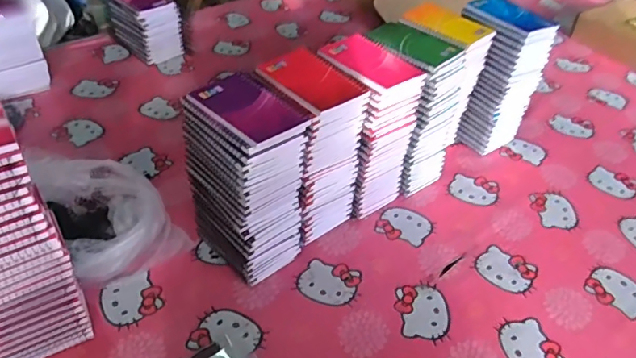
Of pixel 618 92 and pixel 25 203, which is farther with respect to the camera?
pixel 618 92

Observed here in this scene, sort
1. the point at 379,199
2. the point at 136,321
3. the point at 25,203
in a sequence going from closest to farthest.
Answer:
the point at 25,203, the point at 136,321, the point at 379,199

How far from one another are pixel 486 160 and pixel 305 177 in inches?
16.80

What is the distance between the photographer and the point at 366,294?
685mm

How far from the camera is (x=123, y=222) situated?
689 mm

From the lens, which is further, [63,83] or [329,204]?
[63,83]

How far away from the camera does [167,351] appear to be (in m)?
0.608

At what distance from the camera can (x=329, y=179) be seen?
691 mm

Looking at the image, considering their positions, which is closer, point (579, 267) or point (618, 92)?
point (579, 267)

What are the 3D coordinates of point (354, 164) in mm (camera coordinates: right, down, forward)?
(52, -20, 707)

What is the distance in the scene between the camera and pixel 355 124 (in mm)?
653

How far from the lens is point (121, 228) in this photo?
68.3 cm

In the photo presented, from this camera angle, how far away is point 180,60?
113.9cm

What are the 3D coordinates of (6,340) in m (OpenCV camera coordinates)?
(-0.342, 0.177, 0.551)

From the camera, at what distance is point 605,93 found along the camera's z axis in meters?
1.134

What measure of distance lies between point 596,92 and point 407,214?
653mm

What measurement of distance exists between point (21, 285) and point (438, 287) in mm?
512

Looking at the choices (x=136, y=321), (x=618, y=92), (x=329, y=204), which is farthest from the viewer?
(x=618, y=92)

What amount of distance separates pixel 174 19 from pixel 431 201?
27.23 inches

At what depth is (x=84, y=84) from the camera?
3.457 feet

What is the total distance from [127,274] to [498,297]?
51.3 cm

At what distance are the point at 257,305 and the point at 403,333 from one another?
7.61 inches

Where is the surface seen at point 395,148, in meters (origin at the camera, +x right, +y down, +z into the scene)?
(0.116, -0.045, 0.743)
